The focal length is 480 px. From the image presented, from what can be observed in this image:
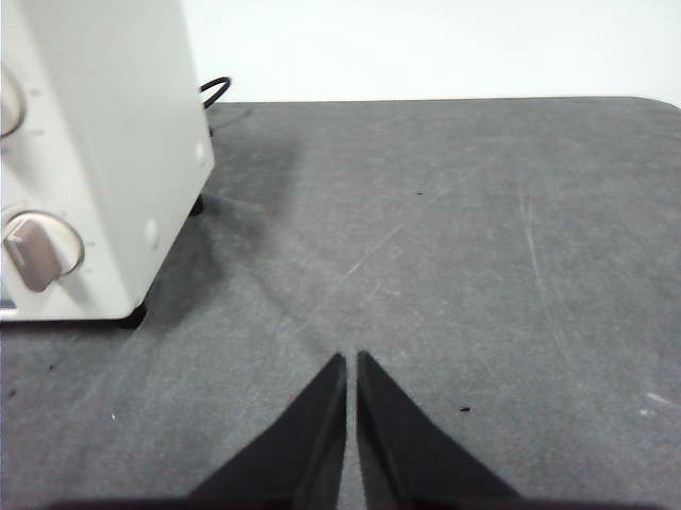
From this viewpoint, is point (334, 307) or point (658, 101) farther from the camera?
point (658, 101)

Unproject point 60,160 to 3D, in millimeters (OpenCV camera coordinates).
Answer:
(-127, -41, 212)

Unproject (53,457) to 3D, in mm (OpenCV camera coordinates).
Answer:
(-139, 96, 226)

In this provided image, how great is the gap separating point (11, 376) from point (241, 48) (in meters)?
0.501

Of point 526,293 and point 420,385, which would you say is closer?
point 420,385

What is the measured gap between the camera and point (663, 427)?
0.235m

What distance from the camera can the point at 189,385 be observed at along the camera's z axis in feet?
0.859

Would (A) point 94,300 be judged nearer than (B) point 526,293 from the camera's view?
Yes

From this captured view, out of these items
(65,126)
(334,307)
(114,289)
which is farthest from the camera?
(334,307)

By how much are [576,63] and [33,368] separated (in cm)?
67.4

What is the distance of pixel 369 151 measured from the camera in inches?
20.65

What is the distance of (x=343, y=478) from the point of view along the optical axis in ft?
0.707

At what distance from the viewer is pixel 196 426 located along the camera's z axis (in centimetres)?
24.0

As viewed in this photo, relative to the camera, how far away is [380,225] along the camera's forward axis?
15.58 inches

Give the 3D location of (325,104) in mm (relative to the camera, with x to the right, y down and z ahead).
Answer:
(-33, -206, 663)

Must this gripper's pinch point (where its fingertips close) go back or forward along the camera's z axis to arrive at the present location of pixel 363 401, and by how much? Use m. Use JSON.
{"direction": "back", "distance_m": 0.025}

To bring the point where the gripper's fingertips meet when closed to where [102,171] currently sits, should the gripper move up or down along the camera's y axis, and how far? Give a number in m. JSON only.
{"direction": "up", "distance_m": 0.069}

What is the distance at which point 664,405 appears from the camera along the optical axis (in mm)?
246

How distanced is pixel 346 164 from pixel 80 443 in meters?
0.348

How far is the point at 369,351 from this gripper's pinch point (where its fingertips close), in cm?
16.0

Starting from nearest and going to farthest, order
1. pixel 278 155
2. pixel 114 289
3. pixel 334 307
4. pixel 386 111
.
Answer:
pixel 114 289 → pixel 334 307 → pixel 278 155 → pixel 386 111

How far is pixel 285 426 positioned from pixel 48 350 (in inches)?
10.25

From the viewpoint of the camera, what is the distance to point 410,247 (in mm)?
370

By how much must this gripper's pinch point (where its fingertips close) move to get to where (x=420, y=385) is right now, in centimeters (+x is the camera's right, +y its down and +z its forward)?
(3.8, 4.2, 13.6)

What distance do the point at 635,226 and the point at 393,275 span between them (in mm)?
208

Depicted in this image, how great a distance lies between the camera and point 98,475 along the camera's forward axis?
0.219 m

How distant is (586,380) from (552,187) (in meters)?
0.237
